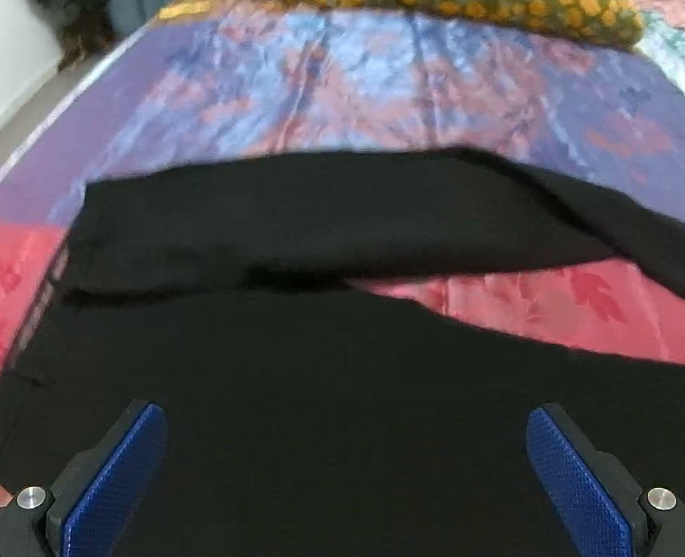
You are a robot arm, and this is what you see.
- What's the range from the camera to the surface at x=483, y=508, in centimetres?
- ~22.8cm
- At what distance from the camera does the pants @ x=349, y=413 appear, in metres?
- ~0.269m
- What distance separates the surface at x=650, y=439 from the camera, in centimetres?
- ~24.6cm
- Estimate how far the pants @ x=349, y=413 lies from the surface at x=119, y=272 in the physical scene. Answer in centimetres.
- ~23.2cm
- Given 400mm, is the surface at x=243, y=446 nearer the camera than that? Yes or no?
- yes
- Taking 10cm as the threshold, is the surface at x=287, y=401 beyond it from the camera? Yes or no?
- yes
